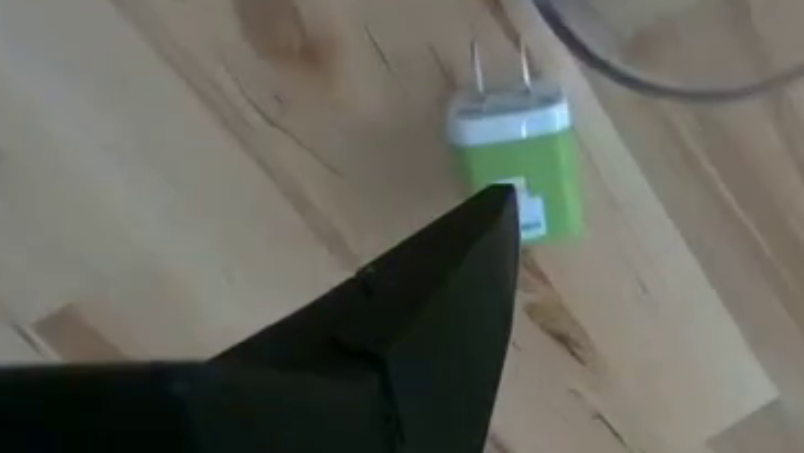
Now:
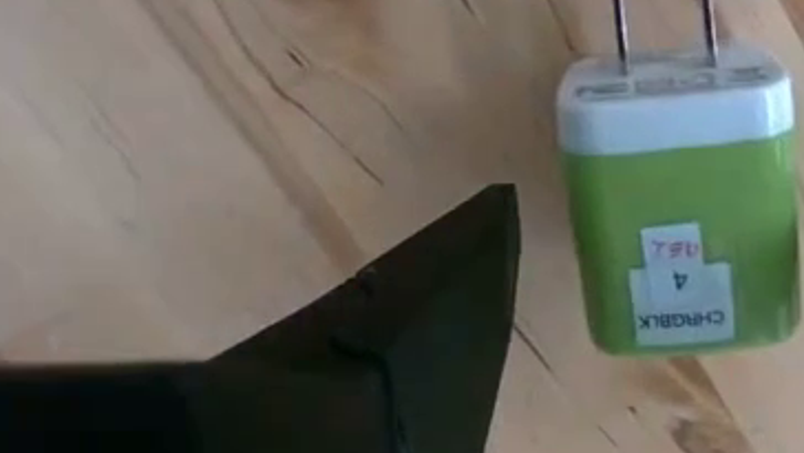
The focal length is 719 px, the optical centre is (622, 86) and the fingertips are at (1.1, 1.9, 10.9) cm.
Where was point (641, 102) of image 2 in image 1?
[491, 117]
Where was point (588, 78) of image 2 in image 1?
[462, 104]
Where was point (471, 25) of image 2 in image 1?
[391, 77]
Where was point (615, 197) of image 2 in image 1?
[479, 167]
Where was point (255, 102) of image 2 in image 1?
[254, 130]
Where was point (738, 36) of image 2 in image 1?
[543, 75]
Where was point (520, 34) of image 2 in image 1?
[421, 81]
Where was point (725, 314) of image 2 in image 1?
[541, 223]
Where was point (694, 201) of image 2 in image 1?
[521, 166]
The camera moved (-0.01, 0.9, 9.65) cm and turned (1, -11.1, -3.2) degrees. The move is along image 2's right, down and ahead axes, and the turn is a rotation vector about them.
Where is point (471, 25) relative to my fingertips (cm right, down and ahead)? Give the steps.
Match in image 1: (391, 77)
Lens distortion: small
Without the rotation = (391, 77) rotated by (-1, 11.1, 3.2) degrees = (538, 81)
Disparity in x = 538 - 471 = 67 px
Pixels from centre = 538 - 622 = -84 px
Depth = (focal length · move right - pixels from centre · move ahead) / disparity = (719 · (-0.01) - (-84) · 9.65) / 67 = (-7.19 - (-810.6)) / 67 = 803.41 / 67 = 12.0 cm
Right of the camera = (x - centre x) · depth / focal length = (471 - 622) · 12.0 / 719 = -2.5 cm
Down from the camera = (y - centre y) · depth / focal length = (25 - 86) · 12.0 / 719 = -1.0 cm
From the fingertips = (right, down, depth) - fingertips = (-2.5, -1.0, 12.0) - (1.1, 1.9, 10.9) = (-3.6, -2.9, 1.1) cm
Between the fingers? no
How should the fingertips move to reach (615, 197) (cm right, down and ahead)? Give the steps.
Match in image 1: (479, 167)
Lens distortion: small
Without the rotation = (479, 167) rotated by (-1, 11.1, 3.2) degrees = (615, 174)
Disparity in y = 174 - 197 = -23 px
Pixels from centre = 174 - 86 = 88 px
Depth = (focal length · move down - pixels from centre · move ahead) / disparity = (719 · 0.9 - 88 · 9.65) / (-23) = (647.1 - 849.2) / (-23) = -202.1 / (-23) = 8.8 cm
Right of the camera = (x - centre x) · depth / focal length = (615 - 622) · 8.8 / 719 = -0.1 cm
Down from the camera = (y - centre y) · depth / focal length = (197 - 86) · 8.8 / 719 = 1.4 cm
From the fingertips = (right, down, depth) - fingertips = (-0.1, 1.4, 8.8) - (1.1, 1.9, 10.9) = (-1.2, -0.5, -2.1) cm
Between the fingers? maybe
